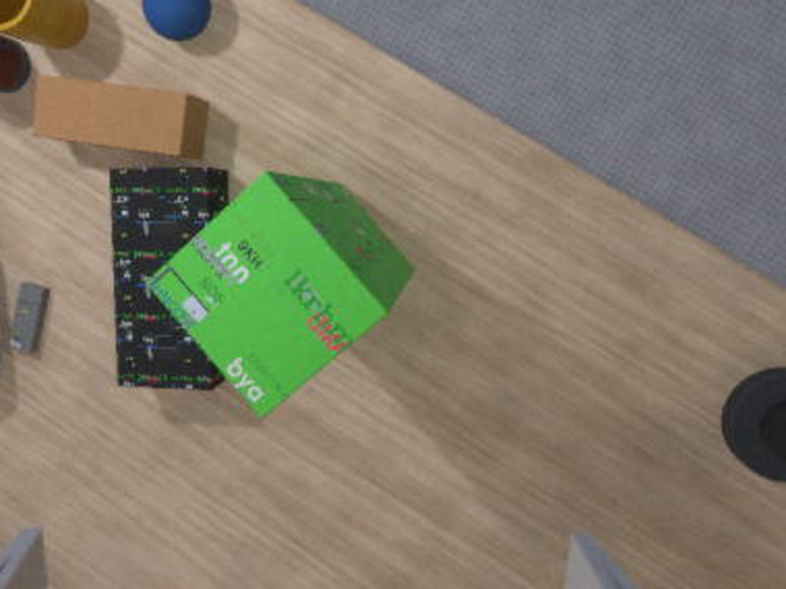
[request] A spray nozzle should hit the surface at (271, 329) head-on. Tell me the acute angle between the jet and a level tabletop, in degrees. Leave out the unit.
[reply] 90
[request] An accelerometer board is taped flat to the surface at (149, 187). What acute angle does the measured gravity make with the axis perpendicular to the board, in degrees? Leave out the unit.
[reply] 0
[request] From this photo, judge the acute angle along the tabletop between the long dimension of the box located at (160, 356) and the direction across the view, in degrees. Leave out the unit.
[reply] 90
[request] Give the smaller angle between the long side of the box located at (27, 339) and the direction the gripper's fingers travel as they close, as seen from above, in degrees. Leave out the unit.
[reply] 76
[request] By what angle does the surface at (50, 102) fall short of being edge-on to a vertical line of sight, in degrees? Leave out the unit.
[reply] 90
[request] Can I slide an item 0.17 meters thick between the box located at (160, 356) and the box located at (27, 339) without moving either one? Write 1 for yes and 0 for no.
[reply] 0
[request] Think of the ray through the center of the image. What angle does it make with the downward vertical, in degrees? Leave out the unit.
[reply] 8
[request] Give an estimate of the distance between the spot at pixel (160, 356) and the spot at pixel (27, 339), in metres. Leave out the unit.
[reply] 0.16
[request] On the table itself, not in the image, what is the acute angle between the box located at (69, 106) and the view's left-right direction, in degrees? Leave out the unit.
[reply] 9
